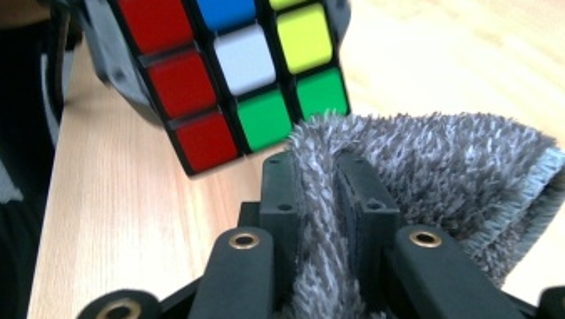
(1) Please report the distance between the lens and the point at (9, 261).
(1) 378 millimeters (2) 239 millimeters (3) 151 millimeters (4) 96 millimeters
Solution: 2
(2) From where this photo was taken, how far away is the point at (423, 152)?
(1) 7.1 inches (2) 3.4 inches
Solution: 2
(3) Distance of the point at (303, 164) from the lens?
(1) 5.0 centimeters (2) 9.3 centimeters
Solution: 2
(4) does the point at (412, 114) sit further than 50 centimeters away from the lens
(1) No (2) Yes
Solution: 1
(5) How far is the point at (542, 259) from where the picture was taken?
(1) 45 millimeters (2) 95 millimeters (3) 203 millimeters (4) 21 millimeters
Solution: 3
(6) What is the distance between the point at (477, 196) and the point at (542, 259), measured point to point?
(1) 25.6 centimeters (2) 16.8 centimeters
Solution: 2
